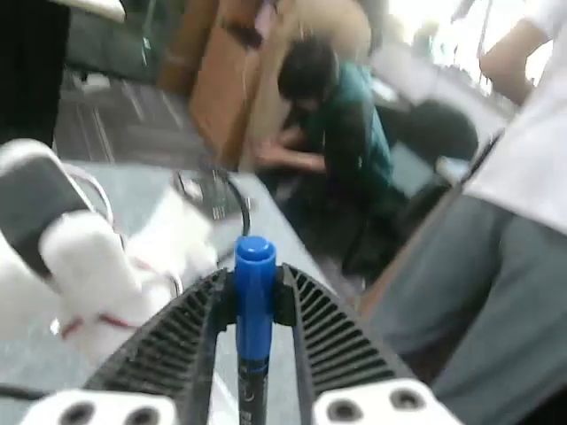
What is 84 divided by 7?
12
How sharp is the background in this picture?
Quite blurry
I'm trying to tell which is farther from the camera, the spot at pixel (544,301) or the spot at pixel (415,49).
the spot at pixel (415,49)
Which of these is closer to the viewer: the blue pen at (254,328) or the spot at pixel (189,363)?
the spot at pixel (189,363)
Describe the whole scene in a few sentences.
The view is of an indoor room with a grey tabletop that has white equipment and cables on the left. A dark-haired person in a green top is in the background, and part of another person in a light top and grey trousers is on the right. A robot gripper is at the bottom of the view.
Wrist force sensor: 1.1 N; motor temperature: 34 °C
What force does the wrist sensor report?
The wrist sensor reports a force of 1.1 N.
I'd like to know the distance between the spot at pixel (544,301) and the spot at pixel (415,49).
roughly 1.61 m
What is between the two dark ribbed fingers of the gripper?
A blue and black pen-like object is between the fingers.
Kindly provide the distance between the spot at pixel (227,32) and the blue pen at (254,328).
roughly 1.85 m
